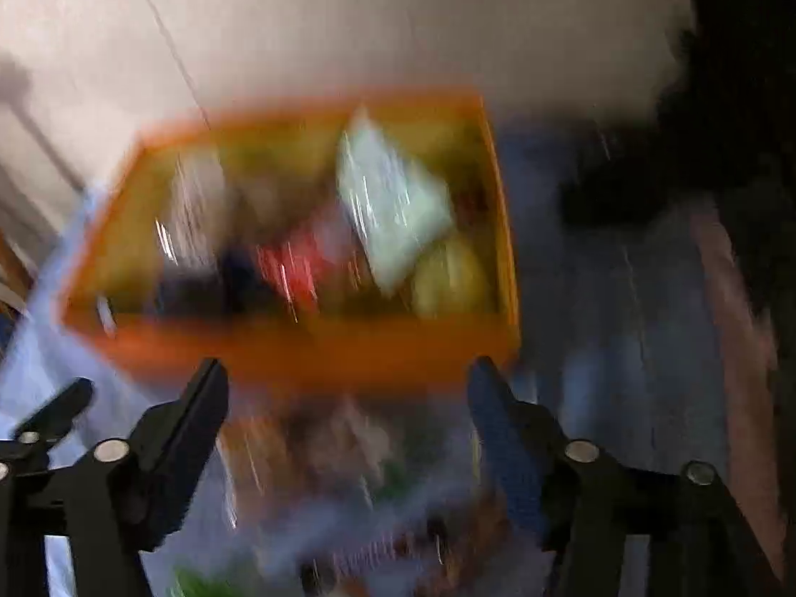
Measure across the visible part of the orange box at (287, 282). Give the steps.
Physical span ≈ 21.9 cm
Endpoints: (278, 111), (294, 395)
Span in the image = √((294 - 278)² + (395 - 111)²) = 284 px
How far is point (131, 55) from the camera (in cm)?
39.0
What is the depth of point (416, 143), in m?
0.339
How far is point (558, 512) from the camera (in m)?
0.064
